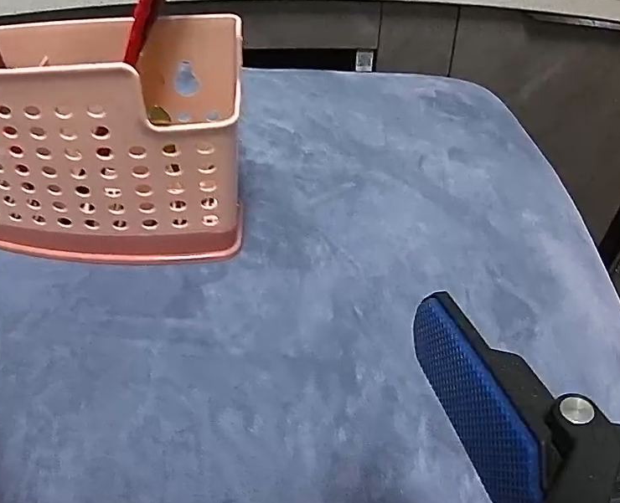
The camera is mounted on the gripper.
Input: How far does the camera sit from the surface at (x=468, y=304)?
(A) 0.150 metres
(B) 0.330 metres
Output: B
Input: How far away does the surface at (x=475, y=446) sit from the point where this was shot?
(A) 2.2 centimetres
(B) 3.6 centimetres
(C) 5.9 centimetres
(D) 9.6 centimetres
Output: D
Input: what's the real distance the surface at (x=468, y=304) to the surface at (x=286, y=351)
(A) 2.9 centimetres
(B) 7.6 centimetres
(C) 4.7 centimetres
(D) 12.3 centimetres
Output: D
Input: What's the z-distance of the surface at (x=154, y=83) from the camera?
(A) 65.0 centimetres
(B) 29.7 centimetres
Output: B
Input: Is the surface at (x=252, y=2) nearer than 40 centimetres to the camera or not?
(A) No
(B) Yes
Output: A
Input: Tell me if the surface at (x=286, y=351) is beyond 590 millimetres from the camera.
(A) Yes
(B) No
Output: B
